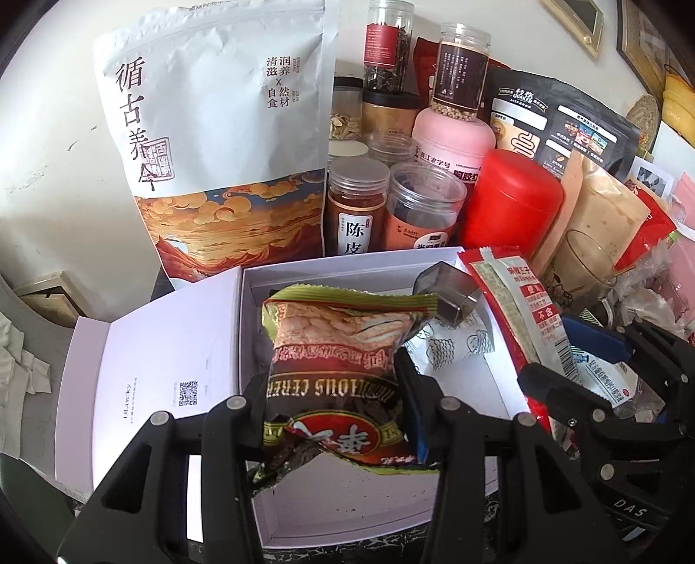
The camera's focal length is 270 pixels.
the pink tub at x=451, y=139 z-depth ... 25.4 centimeters.
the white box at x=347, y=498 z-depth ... 15.4 centimeters.
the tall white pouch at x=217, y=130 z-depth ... 15.5 centimeters.
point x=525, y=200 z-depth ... 21.0 centimeters.
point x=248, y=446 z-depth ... 6.1 centimeters.
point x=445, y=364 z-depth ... 21.6 centimeters.
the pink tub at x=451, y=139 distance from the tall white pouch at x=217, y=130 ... 24.1 centimeters.
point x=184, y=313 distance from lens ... 21.1 centimeters.
